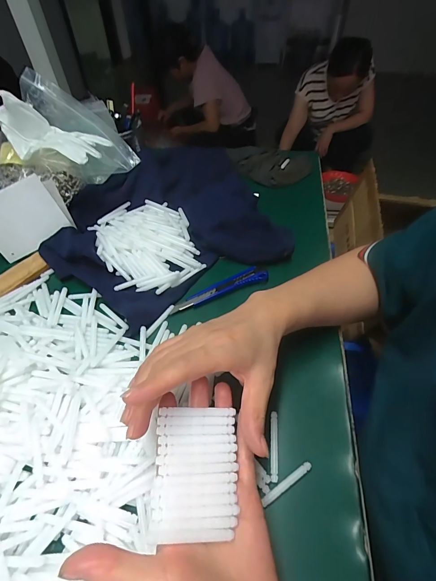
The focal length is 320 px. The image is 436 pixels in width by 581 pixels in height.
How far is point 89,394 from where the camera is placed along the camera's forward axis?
0.309 meters

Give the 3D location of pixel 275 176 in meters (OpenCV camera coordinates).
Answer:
(0.101, -0.200, 0.553)

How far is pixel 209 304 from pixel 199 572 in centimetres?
25.8

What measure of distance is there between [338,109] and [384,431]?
167.2 cm

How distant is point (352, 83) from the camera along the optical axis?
4.720 feet

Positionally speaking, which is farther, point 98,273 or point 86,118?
point 86,118

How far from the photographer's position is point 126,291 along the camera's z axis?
405 mm

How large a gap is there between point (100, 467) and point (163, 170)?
1.390ft

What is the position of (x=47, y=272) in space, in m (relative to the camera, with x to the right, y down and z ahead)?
(-0.232, -0.025, 0.430)

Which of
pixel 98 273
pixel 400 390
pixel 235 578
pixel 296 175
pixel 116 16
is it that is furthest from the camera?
pixel 116 16

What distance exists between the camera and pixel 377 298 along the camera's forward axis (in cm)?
33.2

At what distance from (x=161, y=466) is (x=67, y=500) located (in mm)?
108

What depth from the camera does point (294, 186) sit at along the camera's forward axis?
0.545 meters

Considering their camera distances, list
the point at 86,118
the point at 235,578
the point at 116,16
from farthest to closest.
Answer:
the point at 116,16 → the point at 86,118 → the point at 235,578

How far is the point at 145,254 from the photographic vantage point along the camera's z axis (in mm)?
426

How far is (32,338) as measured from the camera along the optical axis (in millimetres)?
356

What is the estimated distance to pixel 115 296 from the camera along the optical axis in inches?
15.66

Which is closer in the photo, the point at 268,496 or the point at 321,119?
the point at 268,496

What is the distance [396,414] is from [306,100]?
1.559 metres

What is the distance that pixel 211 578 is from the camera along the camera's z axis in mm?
180

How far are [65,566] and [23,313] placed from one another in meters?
0.281

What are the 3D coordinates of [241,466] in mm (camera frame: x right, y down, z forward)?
(18, 130, 232)

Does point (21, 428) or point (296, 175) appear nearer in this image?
point (21, 428)
